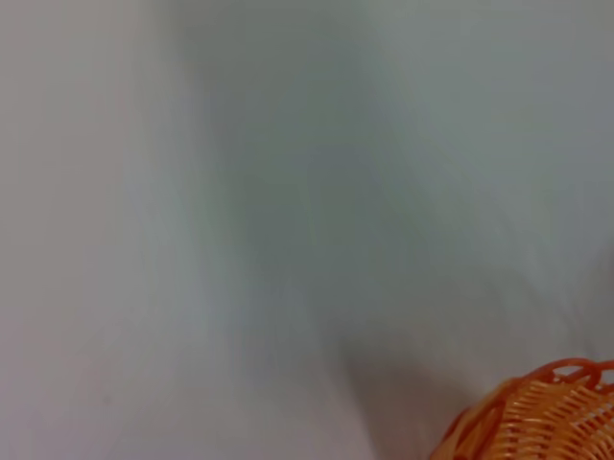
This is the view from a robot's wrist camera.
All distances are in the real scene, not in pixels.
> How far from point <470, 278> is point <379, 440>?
9.3 cm
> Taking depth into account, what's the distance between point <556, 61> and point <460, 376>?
20.9 cm
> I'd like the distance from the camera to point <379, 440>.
25.3 cm
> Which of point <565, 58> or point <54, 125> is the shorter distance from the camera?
point <54, 125>
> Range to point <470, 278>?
29.3 cm
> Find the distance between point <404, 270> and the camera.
28.1 cm
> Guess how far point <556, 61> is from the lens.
36.1 cm
